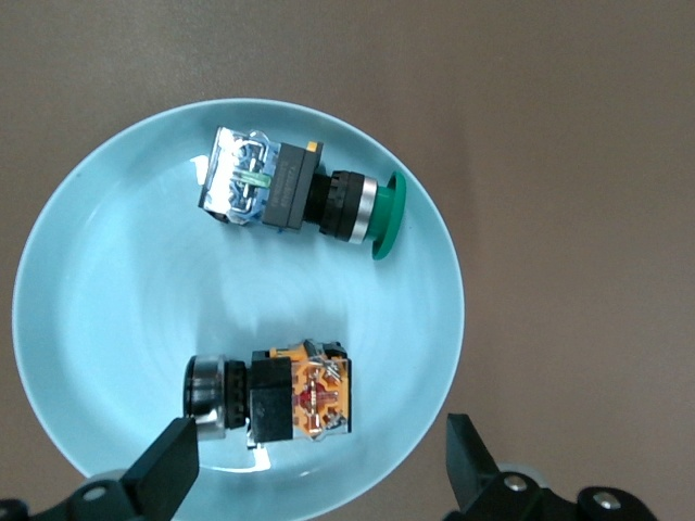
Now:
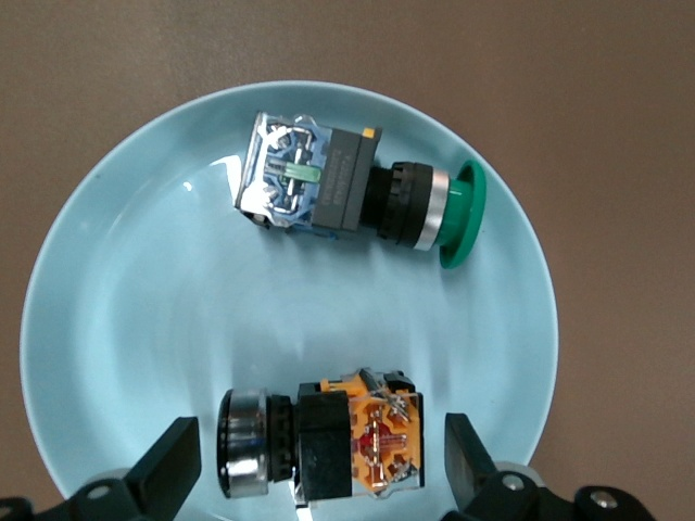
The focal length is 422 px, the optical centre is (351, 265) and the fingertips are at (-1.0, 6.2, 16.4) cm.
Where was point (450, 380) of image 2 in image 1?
[378, 350]
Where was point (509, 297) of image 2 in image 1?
[429, 283]
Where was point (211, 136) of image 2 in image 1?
[177, 141]
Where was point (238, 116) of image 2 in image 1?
[201, 125]
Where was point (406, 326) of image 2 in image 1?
[343, 304]
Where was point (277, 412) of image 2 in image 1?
[233, 374]
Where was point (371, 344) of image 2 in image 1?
[314, 319]
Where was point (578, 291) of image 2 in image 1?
[487, 278]
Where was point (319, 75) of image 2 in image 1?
[274, 89]
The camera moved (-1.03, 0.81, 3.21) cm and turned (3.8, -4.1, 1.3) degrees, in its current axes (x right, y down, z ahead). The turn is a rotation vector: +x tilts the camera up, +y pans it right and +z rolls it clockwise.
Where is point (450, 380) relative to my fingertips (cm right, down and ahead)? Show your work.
In image 1: (378, 350)
Lens distortion: small
With the camera's turn undone = (378, 350) rotated by (-3.8, 4.1, -1.3) degrees = (411, 379)
Parallax in x = 411 - 450 = -39 px
Pixels from centre = 411 - 351 = 60 px
Depth = (focal length * move right - pixels from centre * move ahead) / parallax = (422 * (-1.03) - 60 * 3.21) / (-39) = (-434.66 - 192.6) / (-39) = -627.26 / (-39) = 16.1 cm
Right of the camera = (x - centre x) * depth / focal length = (450 - 351) * 16.1 / 422 = 3.8 cm
Down from the camera = (y - centre y) * depth / focal length = (380 - 265) * 16.1 / 422 = 4.4 cm
Offset = (right, down, depth) - fingertips = (3.8, 4.4, 16.1) - (-1.0, 6.2, 16.4) = (4.8, -1.8, -0.3) cm
Would the fingertips close on that exact spot? maybe
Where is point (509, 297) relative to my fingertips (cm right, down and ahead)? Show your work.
In image 1: (429, 283)
Lens distortion: small
With the camera's turn undone = (429, 283) rotated by (-3.8, 4.1, -1.3) degrees = (462, 310)
Parallax in x = 462 - 509 = -47 px
Pixels from centre = 462 - 351 = 111 px
Depth = (focal length * move right - pixels from centre * move ahead) / parallax = (422 * (-1.03) - 111 * 3.21) / (-47) = (-434.66 - 356.31) / (-47) = -790.97 / (-47) = 16.8 cm
Right of the camera = (x - centre x) * depth / focal length = (509 - 351) * 16.8 / 422 = 6.3 cm
Down from the camera = (y - centre y) * depth / focal length = (297 - 265) * 16.8 / 422 = 1.3 cm
Offset = (right, down, depth) - fingertips = (6.3, 1.3, 16.8) - (-1.0, 6.2, 16.4) = (7.3, -4.9, 0.4) cm
Would the fingertips close on that exact spot? no
